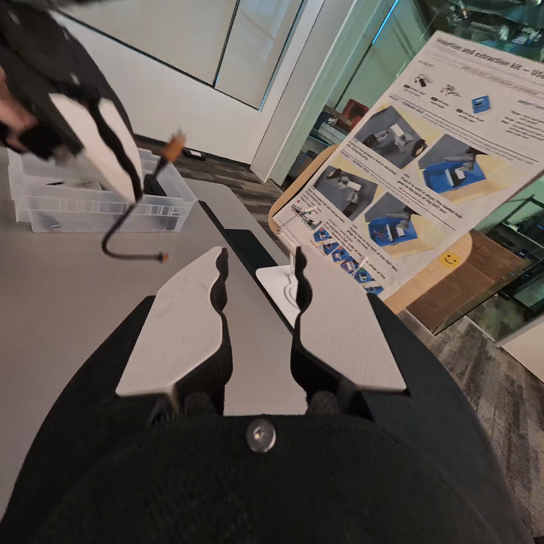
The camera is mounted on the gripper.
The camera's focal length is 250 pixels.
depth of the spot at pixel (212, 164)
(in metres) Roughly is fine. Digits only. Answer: 3.1
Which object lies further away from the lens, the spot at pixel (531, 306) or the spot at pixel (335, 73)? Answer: spot at pixel (531, 306)
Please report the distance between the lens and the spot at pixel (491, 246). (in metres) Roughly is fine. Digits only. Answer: 2.1
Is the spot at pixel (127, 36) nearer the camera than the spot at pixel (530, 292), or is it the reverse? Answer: spot at pixel (127, 36)
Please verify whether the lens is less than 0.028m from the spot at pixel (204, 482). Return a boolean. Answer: false
